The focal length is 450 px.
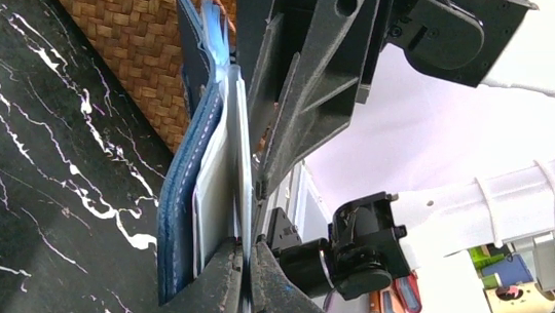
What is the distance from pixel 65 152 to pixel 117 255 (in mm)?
75

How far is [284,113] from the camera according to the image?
0.559ft

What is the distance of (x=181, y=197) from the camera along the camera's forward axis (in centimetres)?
12.1

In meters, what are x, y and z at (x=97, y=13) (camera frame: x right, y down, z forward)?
(-0.132, -0.104, 0.326)

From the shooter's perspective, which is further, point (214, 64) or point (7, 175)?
point (7, 175)

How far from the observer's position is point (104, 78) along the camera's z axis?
1.141ft

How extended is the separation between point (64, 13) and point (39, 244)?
0.186 meters

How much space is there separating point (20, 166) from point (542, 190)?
40.1 centimetres

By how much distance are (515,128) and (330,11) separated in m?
0.627

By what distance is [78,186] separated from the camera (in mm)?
278

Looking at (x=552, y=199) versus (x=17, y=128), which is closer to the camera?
(x=17, y=128)

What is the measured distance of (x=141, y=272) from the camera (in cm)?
30.0

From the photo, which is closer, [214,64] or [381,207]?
[214,64]

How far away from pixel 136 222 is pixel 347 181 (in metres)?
0.512

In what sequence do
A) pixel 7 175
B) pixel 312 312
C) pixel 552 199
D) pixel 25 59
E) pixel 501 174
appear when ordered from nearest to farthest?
pixel 312 312 → pixel 7 175 → pixel 25 59 → pixel 552 199 → pixel 501 174

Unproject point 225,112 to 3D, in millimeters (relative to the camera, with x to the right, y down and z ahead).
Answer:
(-16, -13, 133)

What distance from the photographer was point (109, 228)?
28.8 centimetres

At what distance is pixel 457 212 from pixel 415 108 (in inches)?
12.35

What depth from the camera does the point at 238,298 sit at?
4.21 inches

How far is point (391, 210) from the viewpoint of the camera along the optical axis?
0.442m

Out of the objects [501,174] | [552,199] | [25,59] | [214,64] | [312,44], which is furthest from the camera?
[501,174]

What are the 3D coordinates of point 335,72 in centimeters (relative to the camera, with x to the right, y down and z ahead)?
(2.5, -3.6, 20.1)

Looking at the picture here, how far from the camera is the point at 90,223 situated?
27.4 cm
